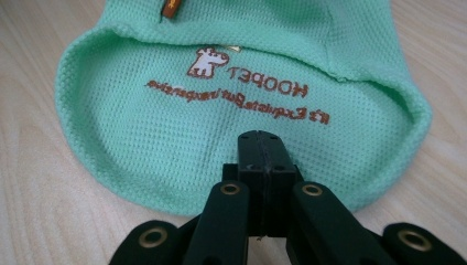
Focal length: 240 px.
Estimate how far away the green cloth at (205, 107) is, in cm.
10.6
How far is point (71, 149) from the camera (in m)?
0.110
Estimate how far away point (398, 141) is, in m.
0.112
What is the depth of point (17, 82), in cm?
14.1
